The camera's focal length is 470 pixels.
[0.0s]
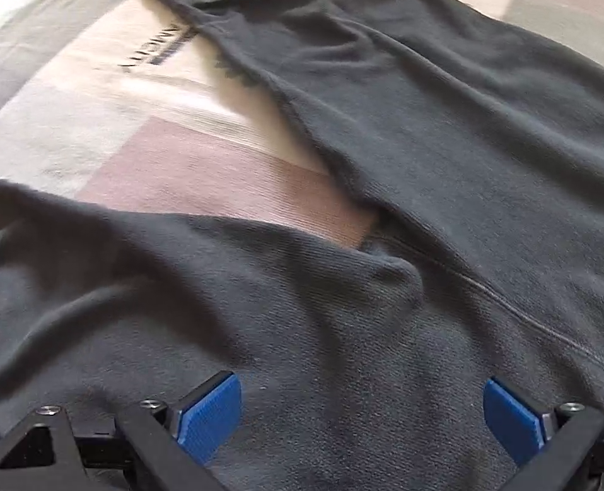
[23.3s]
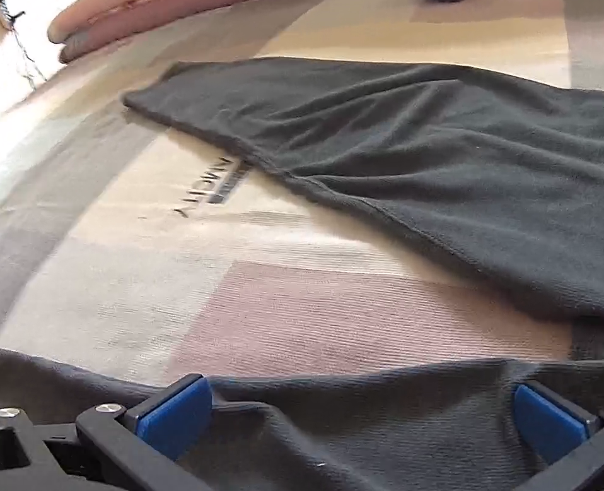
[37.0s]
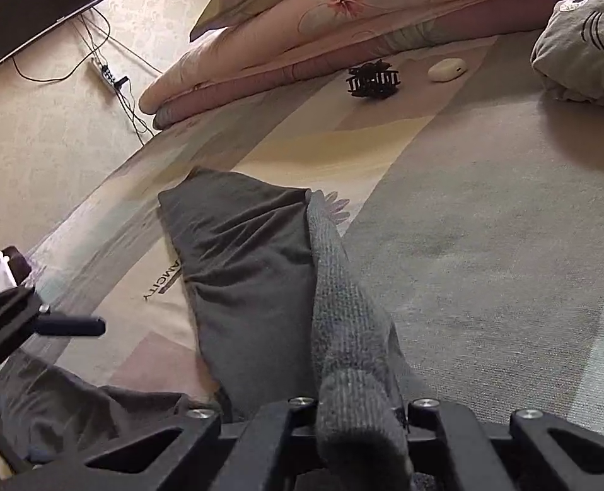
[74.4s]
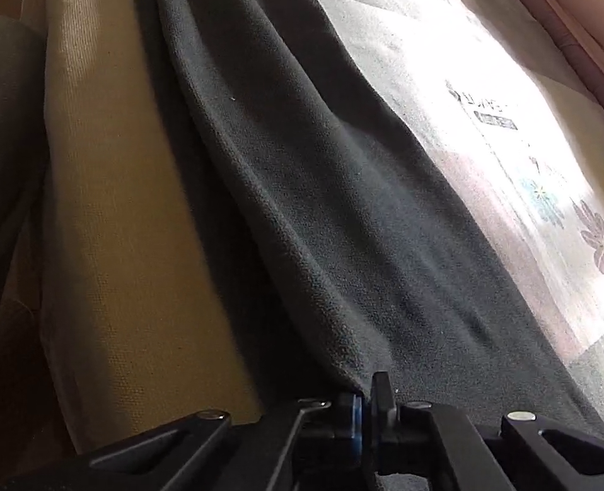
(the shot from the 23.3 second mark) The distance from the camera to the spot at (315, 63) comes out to 0.429 m.
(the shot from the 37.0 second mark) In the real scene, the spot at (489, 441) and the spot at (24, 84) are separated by 2.197 m, point to point.
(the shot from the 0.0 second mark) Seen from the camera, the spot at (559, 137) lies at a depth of 0.220 m.
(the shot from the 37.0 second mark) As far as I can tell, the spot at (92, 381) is 0.464 m from the camera.
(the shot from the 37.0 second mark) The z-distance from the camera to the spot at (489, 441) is 0.077 m.
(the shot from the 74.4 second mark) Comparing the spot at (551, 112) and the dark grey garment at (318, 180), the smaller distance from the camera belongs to the dark grey garment at (318, 180).
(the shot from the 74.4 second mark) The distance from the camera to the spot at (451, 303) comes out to 0.199 m.
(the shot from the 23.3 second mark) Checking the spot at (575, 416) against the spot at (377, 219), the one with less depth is the spot at (575, 416).
